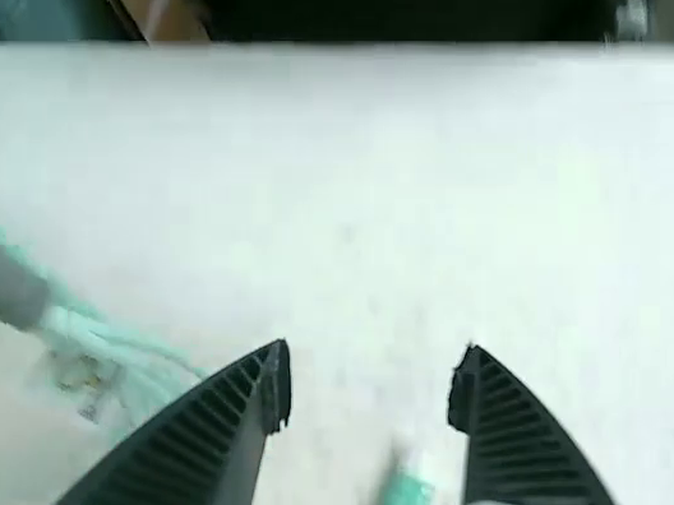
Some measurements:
[request] How far does the camera sit from the spot at (568, 439)? Reply in plain English.
[reply] 98mm or so.
[request] How far does the camera sit from the spot at (41, 131)? Reply in plain English.
[reply] 429mm or so.
[request] How far does the camera sit from the spot at (566, 389)? Reply in plain English.
[reply] 297mm or so.
[request] How far does the camera sit from the spot at (198, 60)? Reply in plain English.
[reply] 449mm or so.
